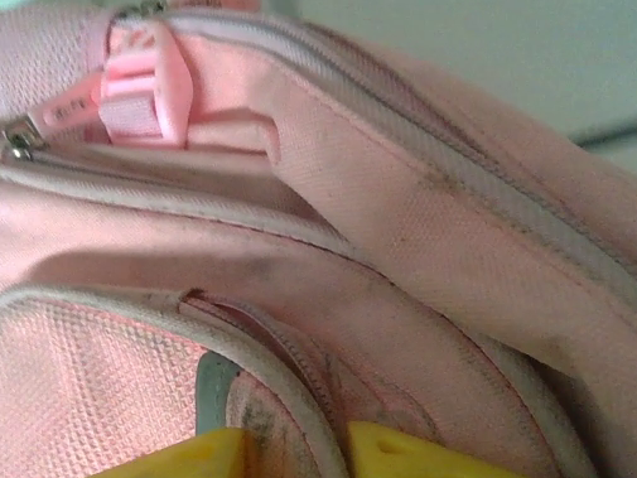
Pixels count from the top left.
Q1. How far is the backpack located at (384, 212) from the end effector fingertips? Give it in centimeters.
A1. 5 centimetres

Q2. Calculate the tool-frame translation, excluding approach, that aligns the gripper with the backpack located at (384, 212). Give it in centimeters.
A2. 2 centimetres right and 4 centimetres up

